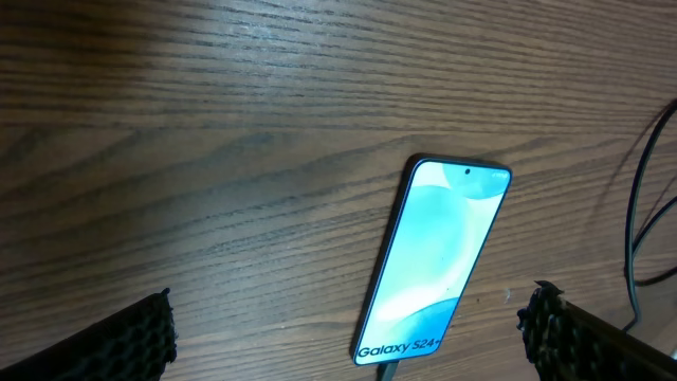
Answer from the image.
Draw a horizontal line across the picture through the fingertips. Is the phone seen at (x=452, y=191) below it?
No.
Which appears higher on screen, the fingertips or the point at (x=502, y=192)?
The point at (x=502, y=192).
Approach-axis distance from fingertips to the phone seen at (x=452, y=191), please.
Approx. 112 mm.
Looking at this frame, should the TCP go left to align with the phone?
No.
